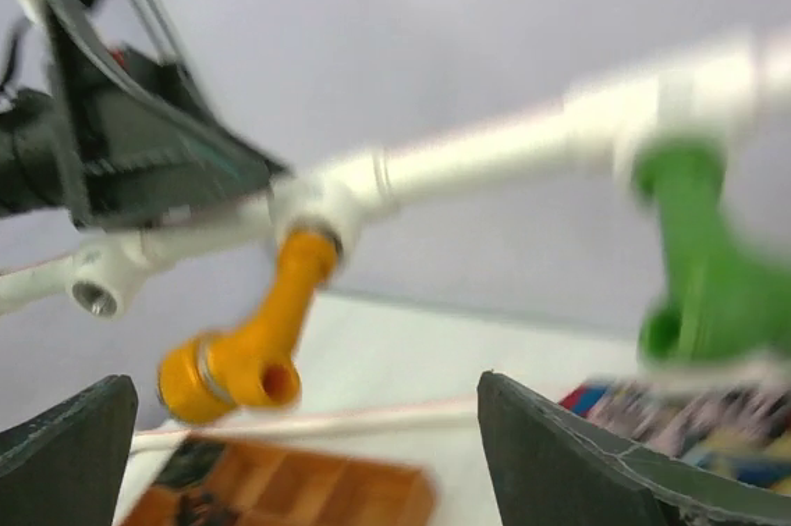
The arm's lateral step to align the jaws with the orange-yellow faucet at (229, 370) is 2.8 centimeters to the left.
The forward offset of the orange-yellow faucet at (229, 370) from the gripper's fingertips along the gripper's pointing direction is 4.4 centimeters.
